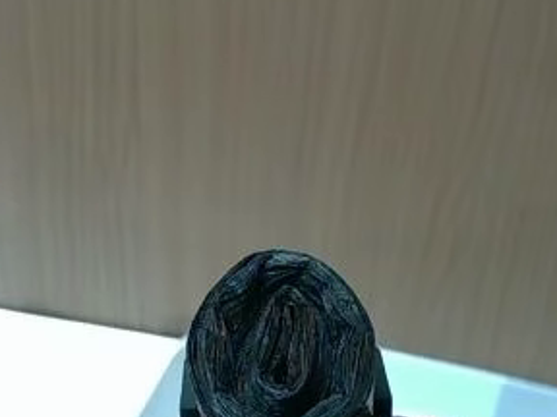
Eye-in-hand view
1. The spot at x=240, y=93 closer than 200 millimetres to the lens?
No
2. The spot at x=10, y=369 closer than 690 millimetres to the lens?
Yes
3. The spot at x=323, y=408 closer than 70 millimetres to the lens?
No
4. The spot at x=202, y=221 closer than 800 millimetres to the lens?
Yes
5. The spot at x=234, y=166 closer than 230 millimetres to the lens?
No
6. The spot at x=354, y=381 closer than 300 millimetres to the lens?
Yes
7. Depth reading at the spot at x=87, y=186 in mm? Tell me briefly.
Depth: 464 millimetres.
